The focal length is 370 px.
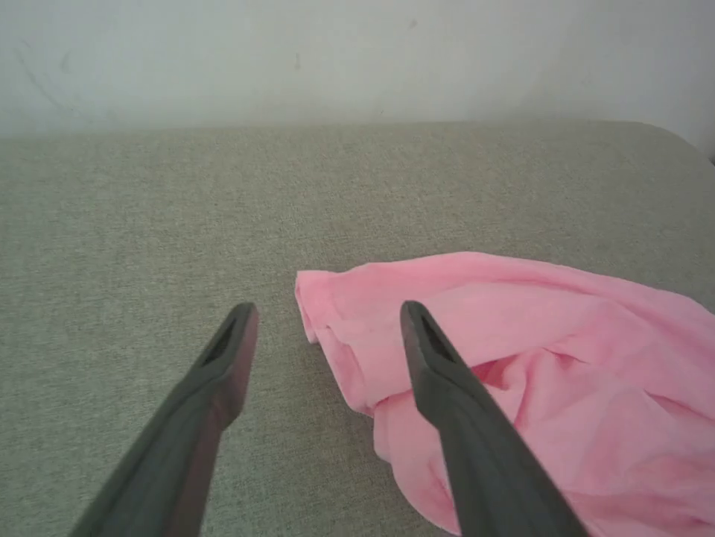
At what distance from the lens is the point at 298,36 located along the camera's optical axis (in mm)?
391

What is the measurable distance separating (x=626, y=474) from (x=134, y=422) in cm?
25.4

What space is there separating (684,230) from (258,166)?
0.432 metres

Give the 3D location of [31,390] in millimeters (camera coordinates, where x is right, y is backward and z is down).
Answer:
(-165, -172, 62)

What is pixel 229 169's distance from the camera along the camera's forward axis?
285 millimetres

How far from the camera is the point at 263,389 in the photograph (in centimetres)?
19.7

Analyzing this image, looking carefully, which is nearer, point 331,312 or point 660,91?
point 331,312

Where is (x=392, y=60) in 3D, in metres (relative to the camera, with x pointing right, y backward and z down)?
(0.041, -0.444, -0.246)

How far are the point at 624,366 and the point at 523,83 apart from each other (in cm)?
44.9

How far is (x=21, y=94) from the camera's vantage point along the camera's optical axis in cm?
36.2

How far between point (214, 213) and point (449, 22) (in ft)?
1.156

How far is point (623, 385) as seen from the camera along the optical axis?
0.200 m

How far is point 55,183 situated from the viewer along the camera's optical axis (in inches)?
9.61

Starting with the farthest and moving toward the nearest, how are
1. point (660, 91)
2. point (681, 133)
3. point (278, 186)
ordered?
point (681, 133) → point (660, 91) → point (278, 186)

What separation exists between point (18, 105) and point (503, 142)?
0.516m

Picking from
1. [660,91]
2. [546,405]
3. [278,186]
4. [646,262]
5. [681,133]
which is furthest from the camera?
[681,133]

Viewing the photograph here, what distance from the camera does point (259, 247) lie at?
0.808 feet

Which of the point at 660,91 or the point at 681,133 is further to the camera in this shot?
the point at 681,133

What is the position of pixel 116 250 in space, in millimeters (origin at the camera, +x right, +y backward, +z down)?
(-152, -224, -11)

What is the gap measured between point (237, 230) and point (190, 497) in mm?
211

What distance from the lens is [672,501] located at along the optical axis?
184 millimetres

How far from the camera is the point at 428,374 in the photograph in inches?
3.23

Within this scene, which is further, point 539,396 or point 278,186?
point 278,186
